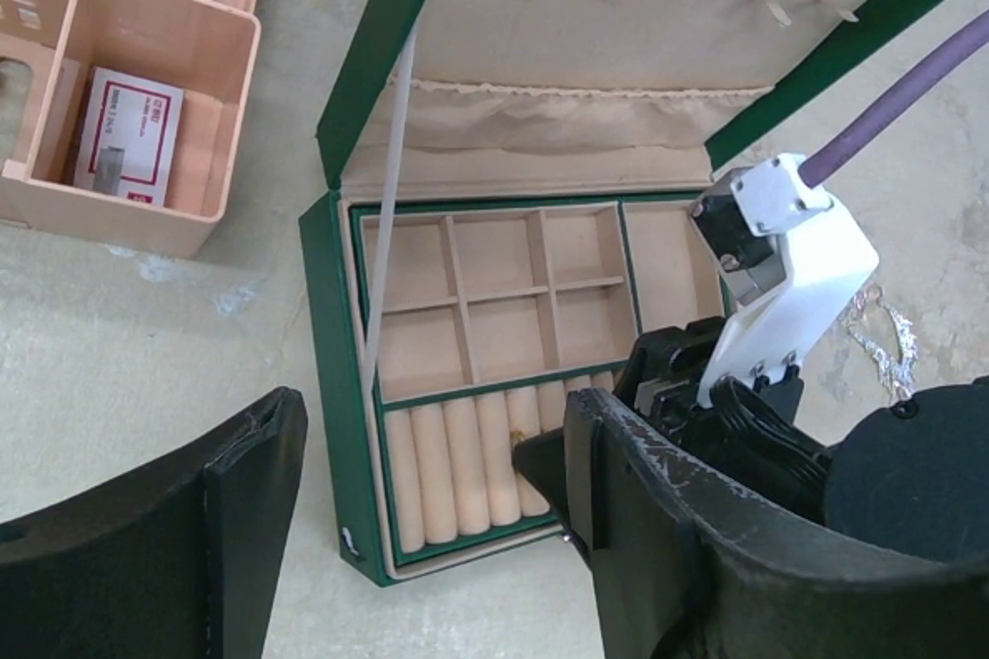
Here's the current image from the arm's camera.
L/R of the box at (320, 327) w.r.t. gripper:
left
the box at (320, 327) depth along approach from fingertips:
13.4 cm
